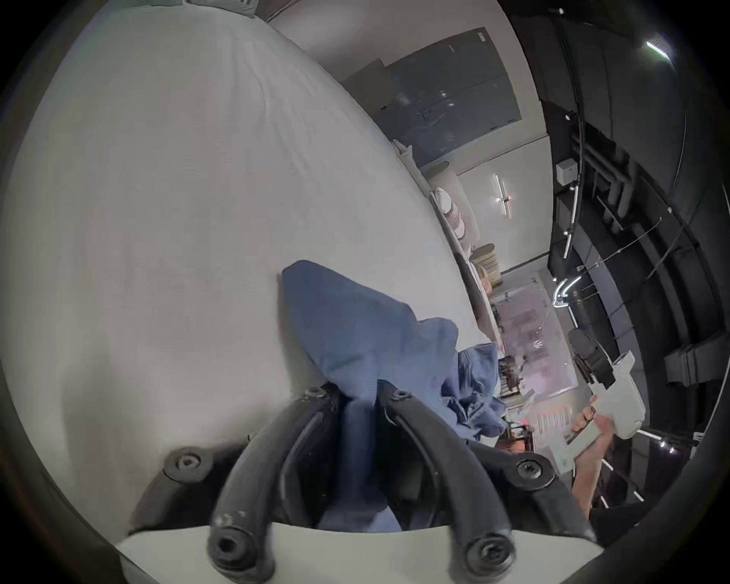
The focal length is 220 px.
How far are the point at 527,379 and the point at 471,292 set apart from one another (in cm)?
574.9

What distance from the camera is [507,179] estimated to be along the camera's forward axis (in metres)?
2.783

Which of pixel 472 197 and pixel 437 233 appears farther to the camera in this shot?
pixel 472 197

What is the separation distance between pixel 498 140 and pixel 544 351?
5.739 meters

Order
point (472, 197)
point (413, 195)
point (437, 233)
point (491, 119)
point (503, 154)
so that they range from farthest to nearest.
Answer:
point (472, 197) > point (503, 154) > point (491, 119) > point (437, 233) > point (413, 195)

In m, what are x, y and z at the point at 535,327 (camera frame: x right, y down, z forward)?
(5.155, 1.106, 5.212)

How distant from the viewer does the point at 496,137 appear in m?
2.193

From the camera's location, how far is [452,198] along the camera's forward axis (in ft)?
9.562

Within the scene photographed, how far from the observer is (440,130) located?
7.255 feet

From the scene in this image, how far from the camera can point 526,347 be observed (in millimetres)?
5376

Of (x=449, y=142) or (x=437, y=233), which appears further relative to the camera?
(x=449, y=142)

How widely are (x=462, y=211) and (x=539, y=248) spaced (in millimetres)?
3184

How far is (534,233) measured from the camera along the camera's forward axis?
3.908 m

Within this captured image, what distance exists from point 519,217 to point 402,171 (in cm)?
412.7

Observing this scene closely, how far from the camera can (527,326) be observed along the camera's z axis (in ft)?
17.886

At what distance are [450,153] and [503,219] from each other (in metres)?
1.924

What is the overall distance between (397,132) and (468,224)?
2004 millimetres

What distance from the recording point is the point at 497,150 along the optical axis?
237.2 cm

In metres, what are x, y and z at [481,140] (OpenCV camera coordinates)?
(1.632, -2.135, 2.269)

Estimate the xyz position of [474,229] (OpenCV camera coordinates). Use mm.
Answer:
(1990, -1135, 3527)

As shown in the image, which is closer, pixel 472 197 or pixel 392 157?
pixel 392 157

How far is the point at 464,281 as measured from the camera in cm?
189.9

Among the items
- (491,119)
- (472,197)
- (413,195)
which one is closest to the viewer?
(413,195)
